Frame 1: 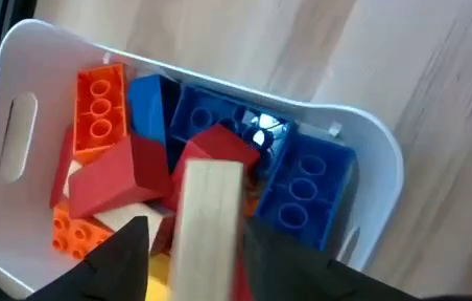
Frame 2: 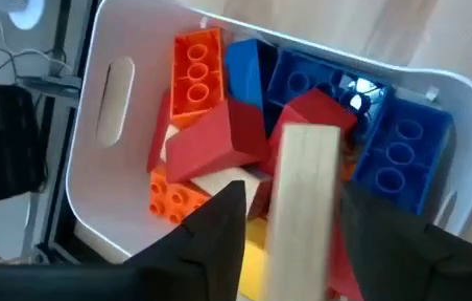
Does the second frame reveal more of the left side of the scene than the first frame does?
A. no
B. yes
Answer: B
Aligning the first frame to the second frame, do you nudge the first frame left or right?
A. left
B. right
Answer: B
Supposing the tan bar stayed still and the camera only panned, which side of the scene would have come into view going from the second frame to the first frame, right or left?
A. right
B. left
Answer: A
